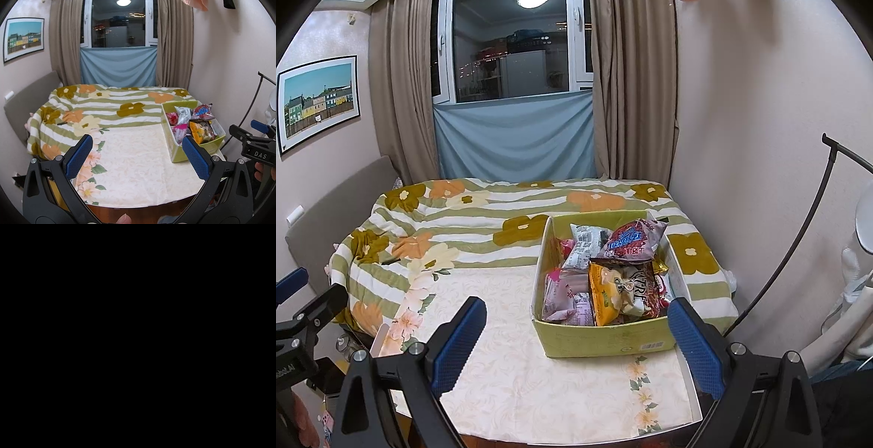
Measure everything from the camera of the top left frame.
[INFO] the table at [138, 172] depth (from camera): 0.36 metres
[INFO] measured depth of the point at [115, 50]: 1.44 metres
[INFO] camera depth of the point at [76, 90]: 1.20 metres
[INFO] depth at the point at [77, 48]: 1.21 metres
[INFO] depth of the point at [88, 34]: 1.24 metres
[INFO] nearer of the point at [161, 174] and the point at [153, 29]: The point at [161, 174]
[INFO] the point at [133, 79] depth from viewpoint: 1.70 metres
